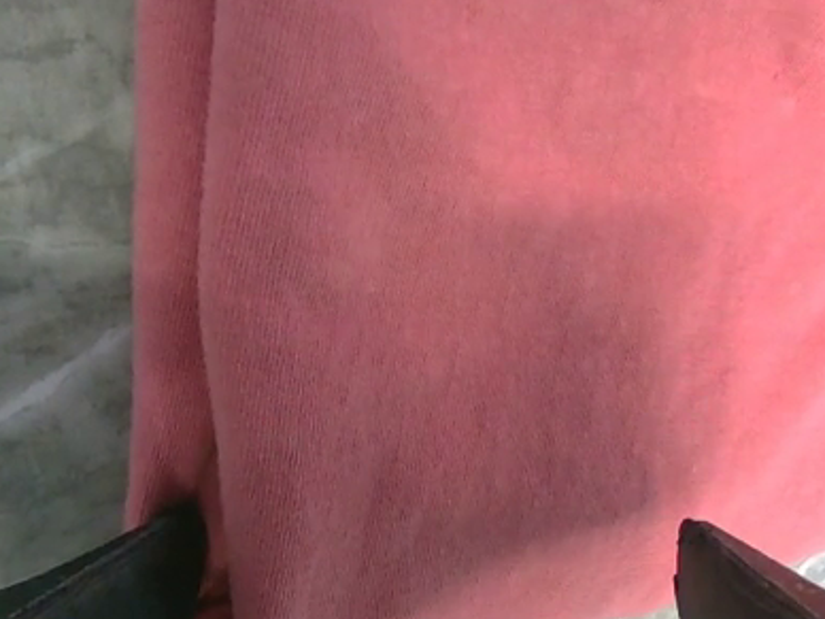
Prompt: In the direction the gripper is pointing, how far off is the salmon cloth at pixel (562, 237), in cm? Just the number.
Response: 4.5

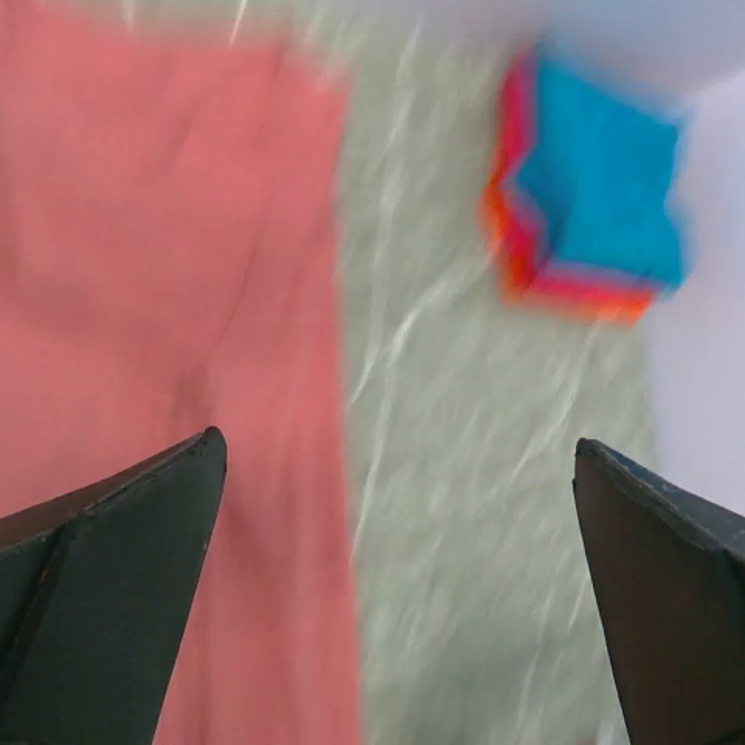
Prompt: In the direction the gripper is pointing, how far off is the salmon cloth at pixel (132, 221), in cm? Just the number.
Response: 23.5

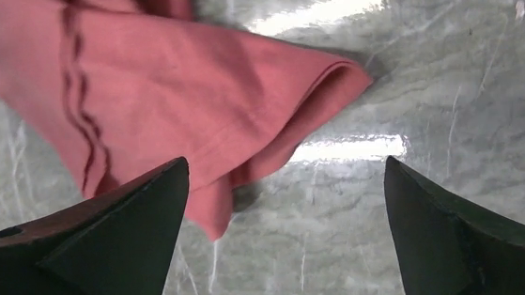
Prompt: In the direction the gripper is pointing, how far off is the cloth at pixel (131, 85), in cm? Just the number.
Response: 8.7

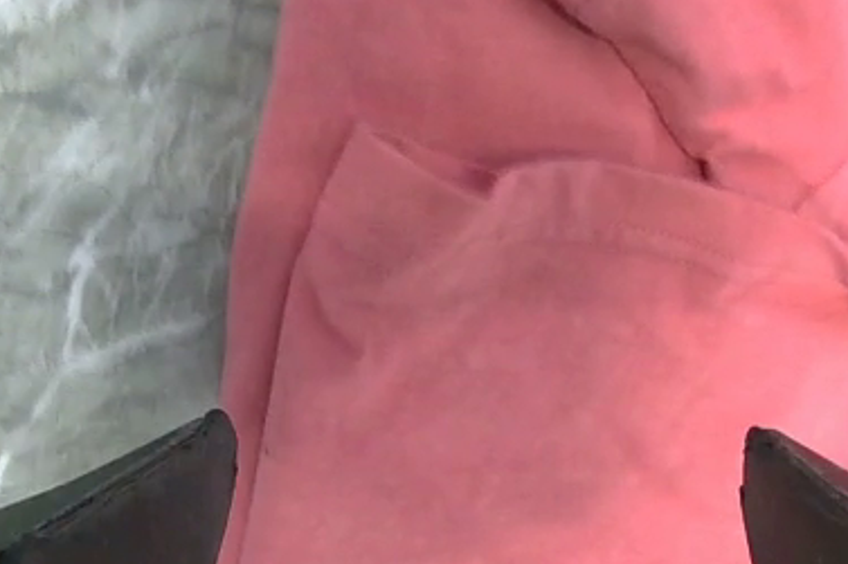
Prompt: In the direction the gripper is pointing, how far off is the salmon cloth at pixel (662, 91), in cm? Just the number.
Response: 9.3

